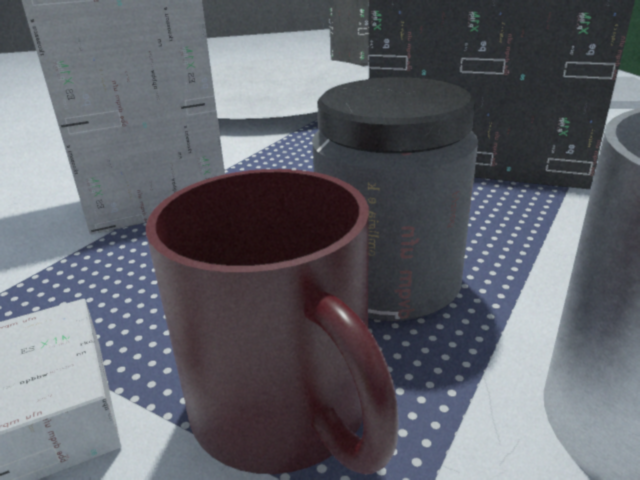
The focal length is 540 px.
- how far away is the spot at pixel (111, 373) from the camera in this shot
- 24.2 cm
- Need depth of the jar at (404, 183) from the camera.
- 22.2 cm
- The mug at (266, 318) — depth?
- 15.9 cm
- Need the closer of the spot at pixel (274, 30) and the plate at (277, 86) to the camera.
- The plate at (277, 86)
- Okay, the spot at pixel (315, 200) versus the spot at pixel (123, 49): which one's closer to the camera?
- The spot at pixel (315, 200)
- Does the camera see the spot at pixel (323, 297) at a greater distance than the spot at pixel (149, 52)?
- No
